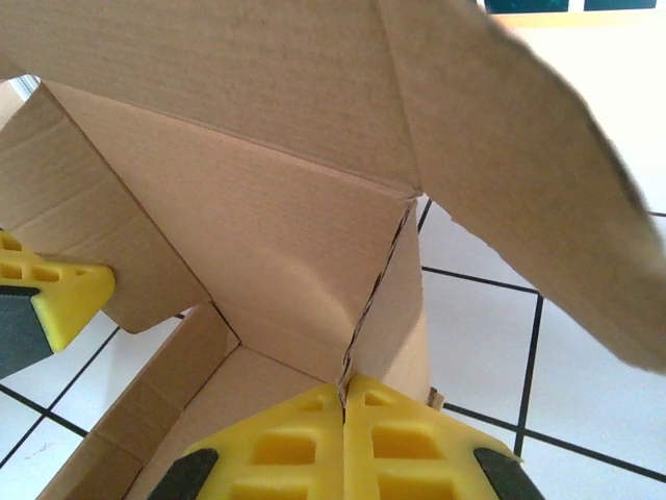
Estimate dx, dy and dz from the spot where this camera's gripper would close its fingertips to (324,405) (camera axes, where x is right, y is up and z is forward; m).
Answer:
(-0.004, 0.005, -0.014)

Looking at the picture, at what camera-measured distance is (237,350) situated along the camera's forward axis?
0.954ft

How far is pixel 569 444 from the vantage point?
0.220 meters

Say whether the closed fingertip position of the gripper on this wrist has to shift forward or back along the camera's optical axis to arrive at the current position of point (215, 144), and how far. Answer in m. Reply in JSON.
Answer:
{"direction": "forward", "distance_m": 0.025}

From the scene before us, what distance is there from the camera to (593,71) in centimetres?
34.9

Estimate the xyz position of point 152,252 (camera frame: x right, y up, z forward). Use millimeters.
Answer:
(-90, 1, 206)

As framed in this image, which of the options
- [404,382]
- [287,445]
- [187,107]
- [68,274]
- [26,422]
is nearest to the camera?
[287,445]

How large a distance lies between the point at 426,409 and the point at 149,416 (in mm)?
220

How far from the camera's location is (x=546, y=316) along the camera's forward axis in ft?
0.896

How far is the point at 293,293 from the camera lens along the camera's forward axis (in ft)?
0.582

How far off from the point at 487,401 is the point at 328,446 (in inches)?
8.21

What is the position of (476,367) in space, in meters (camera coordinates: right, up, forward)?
(0.090, -0.071, 0.258)

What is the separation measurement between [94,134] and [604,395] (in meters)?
0.287

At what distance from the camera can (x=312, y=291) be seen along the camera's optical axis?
0.165 m

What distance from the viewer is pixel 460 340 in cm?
27.2

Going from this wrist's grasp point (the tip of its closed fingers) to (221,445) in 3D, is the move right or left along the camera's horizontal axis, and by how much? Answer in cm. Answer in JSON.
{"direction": "left", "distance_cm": 2.0}

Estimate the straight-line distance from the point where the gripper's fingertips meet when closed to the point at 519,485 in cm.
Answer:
4.6

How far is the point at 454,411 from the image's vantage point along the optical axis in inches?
9.52

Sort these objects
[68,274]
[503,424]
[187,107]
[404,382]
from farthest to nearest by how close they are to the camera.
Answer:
[503,424], [68,274], [404,382], [187,107]

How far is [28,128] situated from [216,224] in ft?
0.245

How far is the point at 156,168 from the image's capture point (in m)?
0.150

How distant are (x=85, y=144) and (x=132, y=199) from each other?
0.101ft

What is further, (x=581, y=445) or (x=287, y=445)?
(x=581, y=445)

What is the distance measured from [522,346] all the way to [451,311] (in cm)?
5.0

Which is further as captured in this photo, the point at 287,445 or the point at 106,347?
the point at 106,347

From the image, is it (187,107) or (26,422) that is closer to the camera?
(187,107)

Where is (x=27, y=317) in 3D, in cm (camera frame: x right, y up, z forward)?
(-12.5, -2.6, 16.6)
